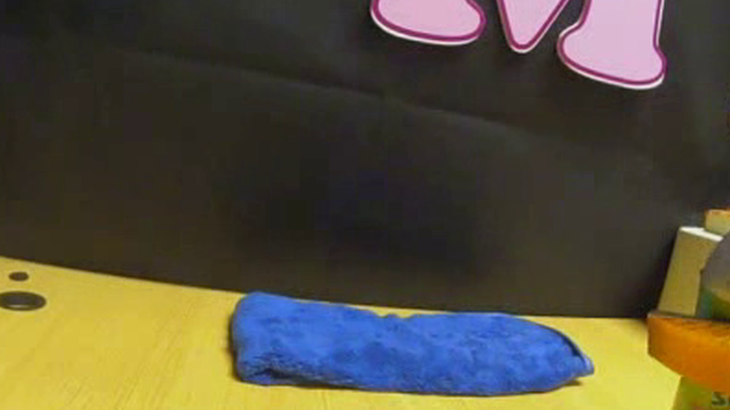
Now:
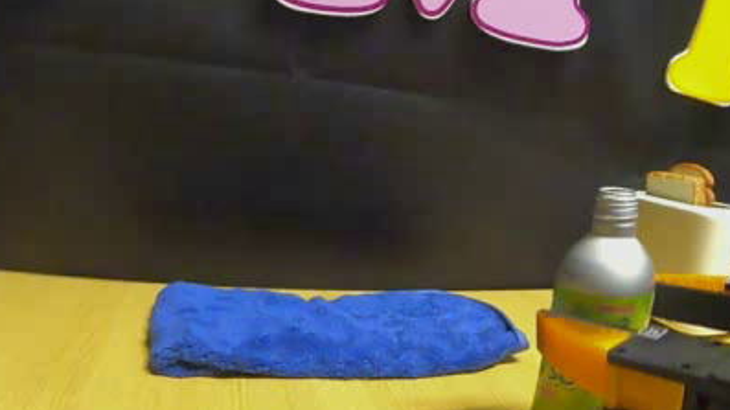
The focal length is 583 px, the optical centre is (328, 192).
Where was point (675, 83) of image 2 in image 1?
out of view
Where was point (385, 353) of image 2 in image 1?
[462, 371]
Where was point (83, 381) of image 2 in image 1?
[171, 385]
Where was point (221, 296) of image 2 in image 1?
[300, 309]
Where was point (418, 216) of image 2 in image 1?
[492, 241]
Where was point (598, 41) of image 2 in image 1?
[673, 81]
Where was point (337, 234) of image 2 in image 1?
[414, 254]
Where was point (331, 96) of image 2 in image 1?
[421, 121]
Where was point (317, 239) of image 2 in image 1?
[394, 259]
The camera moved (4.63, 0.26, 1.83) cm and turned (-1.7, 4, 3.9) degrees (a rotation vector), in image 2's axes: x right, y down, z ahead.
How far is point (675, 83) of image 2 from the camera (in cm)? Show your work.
In image 1: out of view, so can't triangulate
Estimated depth ≈ 66.1 cm
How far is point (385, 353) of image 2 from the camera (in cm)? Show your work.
In image 1: (462, 371)
Lens distortion: too large to triangulate
Estimated depth ≈ 47.5 cm
